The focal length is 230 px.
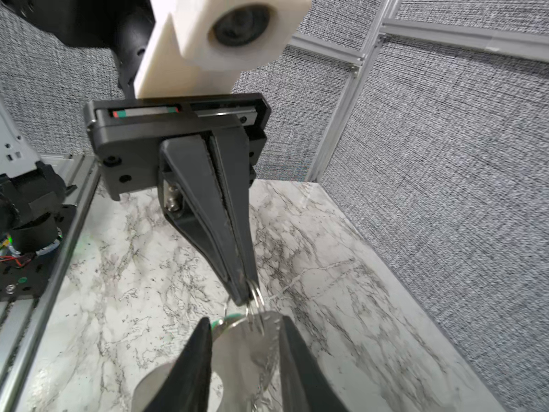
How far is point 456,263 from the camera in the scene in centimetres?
55.7

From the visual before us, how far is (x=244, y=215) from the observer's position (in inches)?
4.65

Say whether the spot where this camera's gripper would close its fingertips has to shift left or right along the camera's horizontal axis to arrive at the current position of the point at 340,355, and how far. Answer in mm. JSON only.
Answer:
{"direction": "right", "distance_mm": 121}

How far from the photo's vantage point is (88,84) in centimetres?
51.1

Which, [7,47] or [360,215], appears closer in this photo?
[7,47]

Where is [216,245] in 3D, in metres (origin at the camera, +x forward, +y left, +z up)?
(0.109, 0.029, -0.018)

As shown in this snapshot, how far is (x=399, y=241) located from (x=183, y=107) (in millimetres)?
681

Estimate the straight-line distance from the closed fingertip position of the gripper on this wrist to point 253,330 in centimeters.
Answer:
2.0

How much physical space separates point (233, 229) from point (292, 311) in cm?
38.4

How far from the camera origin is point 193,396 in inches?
2.46

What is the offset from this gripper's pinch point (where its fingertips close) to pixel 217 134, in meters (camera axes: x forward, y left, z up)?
(0.020, 0.017, 0.082)

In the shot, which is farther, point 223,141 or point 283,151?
point 283,151

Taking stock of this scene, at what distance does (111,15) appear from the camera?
141 mm

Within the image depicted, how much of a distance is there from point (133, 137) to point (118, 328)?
35.0 centimetres

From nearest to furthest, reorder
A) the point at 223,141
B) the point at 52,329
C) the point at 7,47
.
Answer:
1. the point at 223,141
2. the point at 52,329
3. the point at 7,47

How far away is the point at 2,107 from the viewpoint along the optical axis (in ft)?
0.81

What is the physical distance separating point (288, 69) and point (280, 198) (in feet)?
1.18

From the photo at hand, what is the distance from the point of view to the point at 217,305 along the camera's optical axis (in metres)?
0.41

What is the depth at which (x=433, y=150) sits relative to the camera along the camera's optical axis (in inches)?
23.34

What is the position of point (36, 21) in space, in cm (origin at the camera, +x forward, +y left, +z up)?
(14.0, 17.0, 12.3)

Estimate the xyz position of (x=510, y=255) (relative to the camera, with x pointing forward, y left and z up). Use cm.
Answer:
(48.6, -42.9, -8.4)

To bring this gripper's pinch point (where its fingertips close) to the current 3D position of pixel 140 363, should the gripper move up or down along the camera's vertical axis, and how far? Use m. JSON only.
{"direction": "down", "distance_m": 0.156}

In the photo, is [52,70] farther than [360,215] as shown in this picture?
No

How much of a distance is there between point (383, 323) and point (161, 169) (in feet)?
1.75

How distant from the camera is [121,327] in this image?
327 millimetres

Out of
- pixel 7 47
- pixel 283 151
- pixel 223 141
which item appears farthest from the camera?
pixel 283 151
